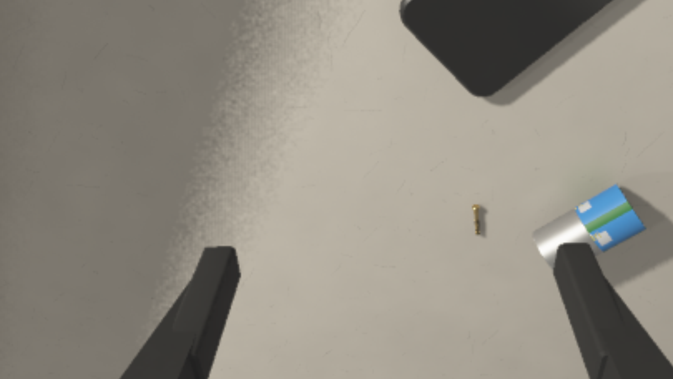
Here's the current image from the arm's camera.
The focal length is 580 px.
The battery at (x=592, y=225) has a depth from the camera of 345 mm.
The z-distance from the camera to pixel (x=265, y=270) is 405 mm.
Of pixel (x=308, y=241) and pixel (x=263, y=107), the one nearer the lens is pixel (x=263, y=107).
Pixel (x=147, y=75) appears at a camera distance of 316 mm.
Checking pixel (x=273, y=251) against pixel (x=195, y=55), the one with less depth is pixel (x=195, y=55).
